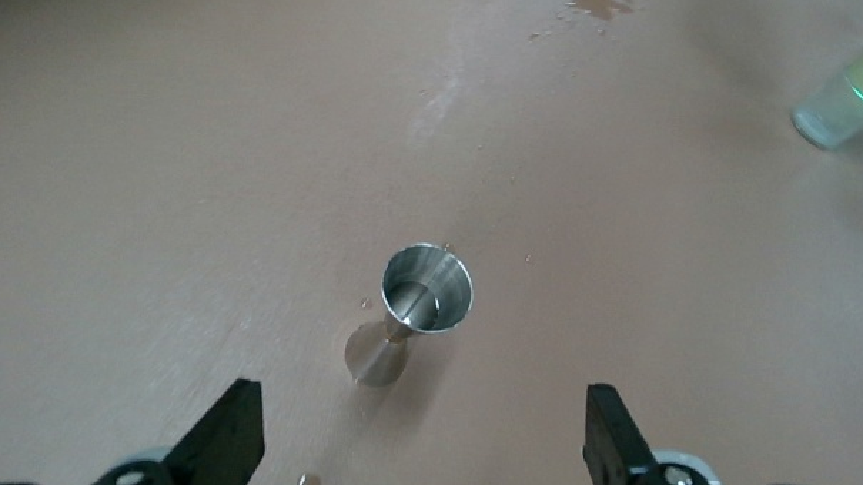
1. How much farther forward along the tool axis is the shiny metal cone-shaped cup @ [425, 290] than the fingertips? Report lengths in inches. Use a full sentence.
The axial distance from the jaws to the shiny metal cone-shaped cup @ [425, 290] is 5.5 in.
